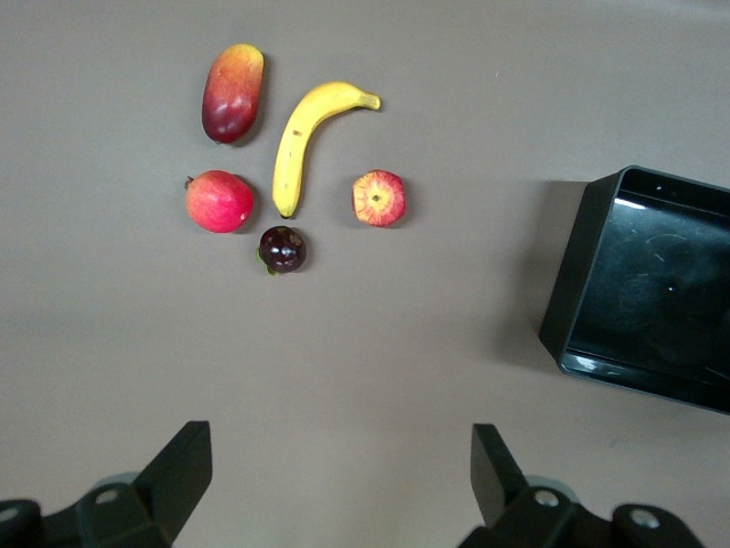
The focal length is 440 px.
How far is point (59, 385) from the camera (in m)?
0.646
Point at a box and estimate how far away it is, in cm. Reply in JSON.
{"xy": [583, 274], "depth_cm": 50.6}
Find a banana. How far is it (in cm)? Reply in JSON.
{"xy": [302, 143], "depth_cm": 54.6}
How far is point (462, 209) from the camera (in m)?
0.582
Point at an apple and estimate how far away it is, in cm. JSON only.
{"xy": [378, 198], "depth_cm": 52.4}
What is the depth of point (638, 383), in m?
0.569
